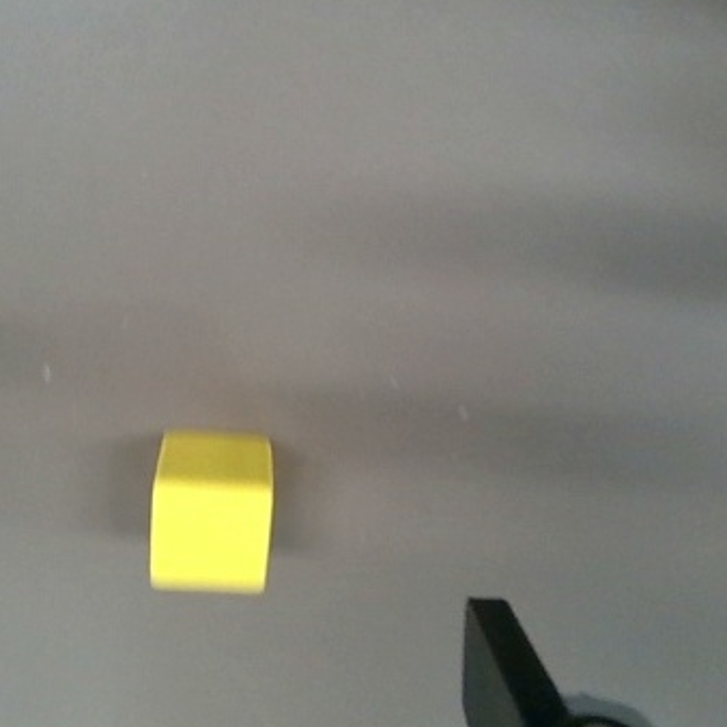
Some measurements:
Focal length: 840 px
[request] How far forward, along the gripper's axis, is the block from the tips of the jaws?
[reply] Around 7.0in.
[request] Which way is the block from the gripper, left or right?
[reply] Left.
